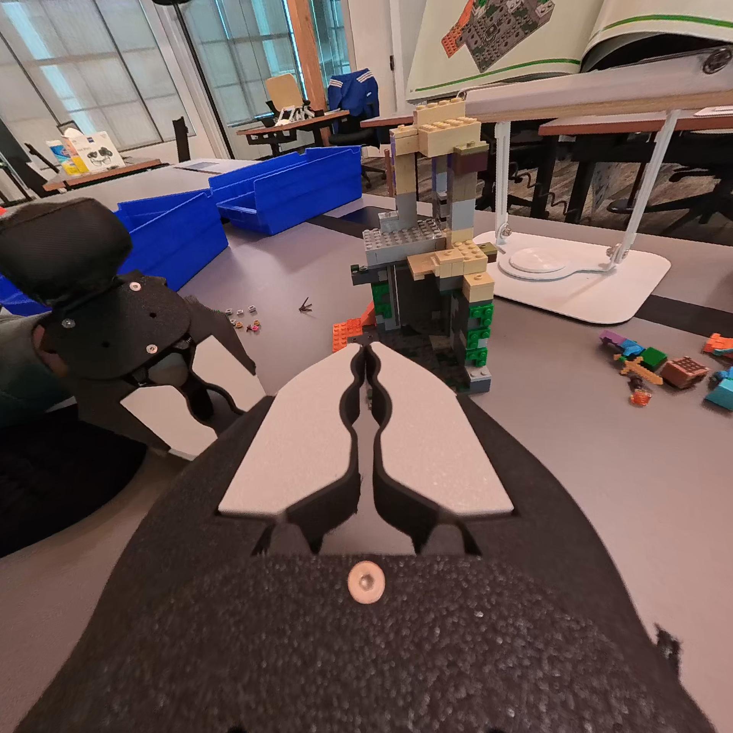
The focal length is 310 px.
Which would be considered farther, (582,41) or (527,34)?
(527,34)

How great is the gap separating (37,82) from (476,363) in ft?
24.035

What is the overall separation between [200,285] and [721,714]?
61.3 centimetres

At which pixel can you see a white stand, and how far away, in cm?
(575,277), 33.8 cm

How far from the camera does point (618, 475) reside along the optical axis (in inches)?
7.16

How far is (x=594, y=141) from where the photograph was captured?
1.247 meters

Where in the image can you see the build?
[432, 254]

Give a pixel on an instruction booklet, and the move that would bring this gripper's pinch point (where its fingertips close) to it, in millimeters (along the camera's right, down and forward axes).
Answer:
(555, 36), offset (149, -252, 99)

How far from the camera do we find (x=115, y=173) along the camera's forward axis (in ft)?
7.197

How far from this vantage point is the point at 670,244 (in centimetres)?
36.8

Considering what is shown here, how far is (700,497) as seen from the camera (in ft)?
0.549

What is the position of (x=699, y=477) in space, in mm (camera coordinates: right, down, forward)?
(189, 63, 174)

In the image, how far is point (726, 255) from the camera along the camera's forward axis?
1.097 feet

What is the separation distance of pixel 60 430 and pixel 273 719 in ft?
1.094

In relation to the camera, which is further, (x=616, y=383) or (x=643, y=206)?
(x=643, y=206)

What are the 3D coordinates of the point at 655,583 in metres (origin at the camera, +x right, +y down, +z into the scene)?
(0.135, 0.101, 0.144)

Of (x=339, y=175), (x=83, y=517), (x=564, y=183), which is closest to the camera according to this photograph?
(x=83, y=517)

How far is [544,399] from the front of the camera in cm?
23.0

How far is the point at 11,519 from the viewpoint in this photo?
0.203 meters

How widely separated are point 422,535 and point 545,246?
44.7cm
